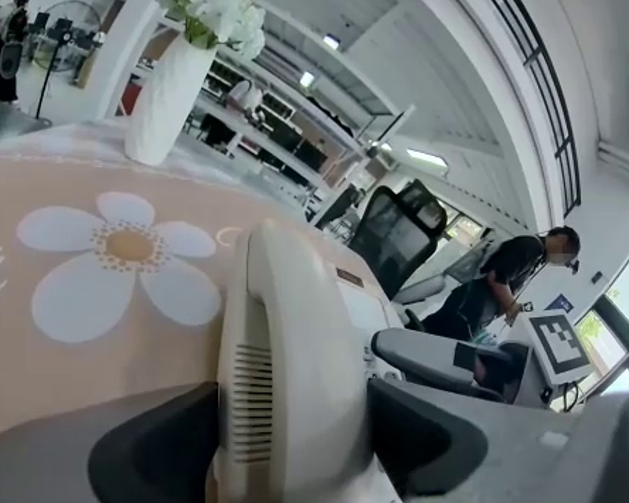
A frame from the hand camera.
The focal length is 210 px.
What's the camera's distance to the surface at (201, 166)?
377 millimetres
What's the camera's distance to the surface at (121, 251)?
134 millimetres
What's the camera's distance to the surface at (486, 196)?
3372 millimetres
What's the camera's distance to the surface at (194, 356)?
119 millimetres
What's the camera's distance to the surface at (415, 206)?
1055 millimetres
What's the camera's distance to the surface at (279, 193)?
2219 millimetres
